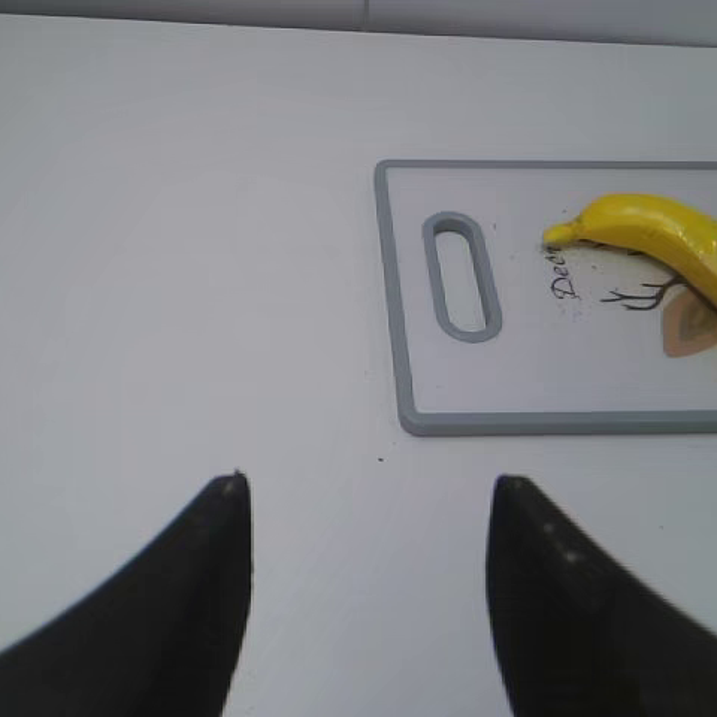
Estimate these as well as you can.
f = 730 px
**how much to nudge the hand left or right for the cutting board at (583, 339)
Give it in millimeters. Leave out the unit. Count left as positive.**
-130

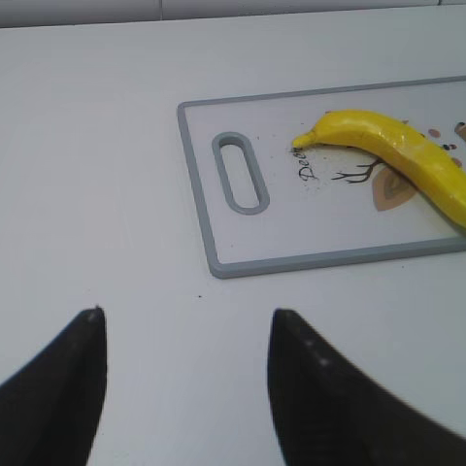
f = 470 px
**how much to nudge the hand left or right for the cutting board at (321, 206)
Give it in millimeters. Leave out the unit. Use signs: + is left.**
-127

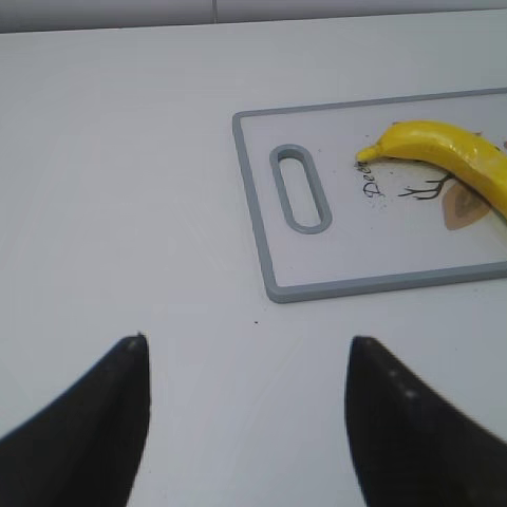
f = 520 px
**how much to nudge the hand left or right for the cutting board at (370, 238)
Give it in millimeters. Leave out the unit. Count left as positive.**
-105

